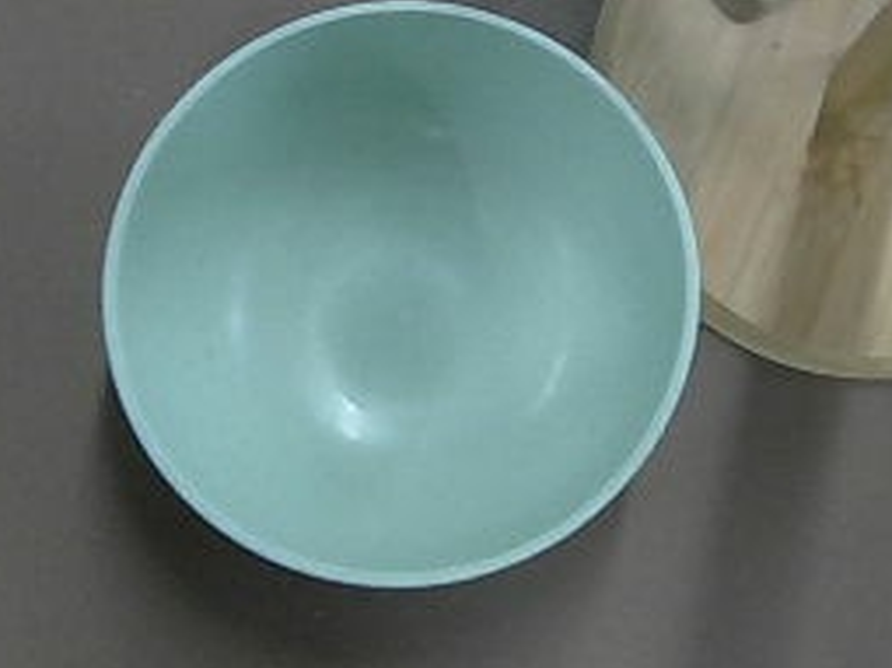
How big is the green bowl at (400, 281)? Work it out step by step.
True span ≈ 13.3 cm
Opposite edges: (108, 320), (693, 267)
Apparent span = √((693 − 108)² + (320 − 267)²) = 587 px
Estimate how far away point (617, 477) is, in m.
0.361
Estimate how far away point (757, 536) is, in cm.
41.6
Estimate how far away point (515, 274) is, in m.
0.412
